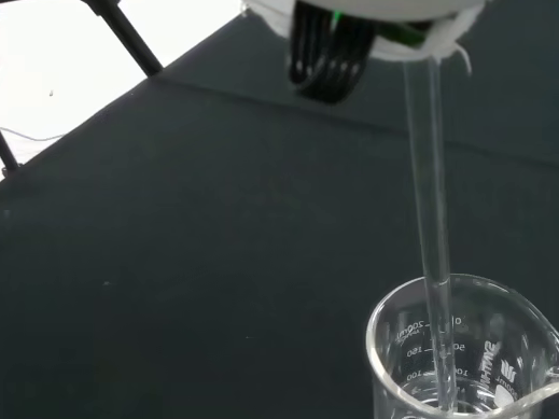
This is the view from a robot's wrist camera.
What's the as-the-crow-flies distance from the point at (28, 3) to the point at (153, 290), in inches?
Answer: It comes to 109.7 in.
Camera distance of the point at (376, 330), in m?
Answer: 0.244 m, roughly.
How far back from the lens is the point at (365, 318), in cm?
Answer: Estimated at 37.6 cm.
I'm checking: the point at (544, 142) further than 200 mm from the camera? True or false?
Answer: true
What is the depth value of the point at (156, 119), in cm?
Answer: Roughly 57.3 cm.
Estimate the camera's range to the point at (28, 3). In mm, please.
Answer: Close to 2857 mm.
